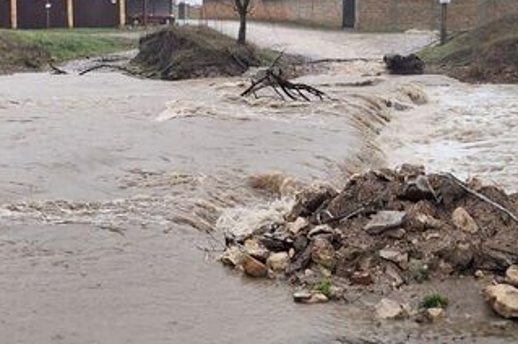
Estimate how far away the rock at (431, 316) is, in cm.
548.8
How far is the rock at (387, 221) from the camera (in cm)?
685.4
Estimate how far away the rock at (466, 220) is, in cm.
687.1
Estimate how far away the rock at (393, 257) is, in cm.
638.9
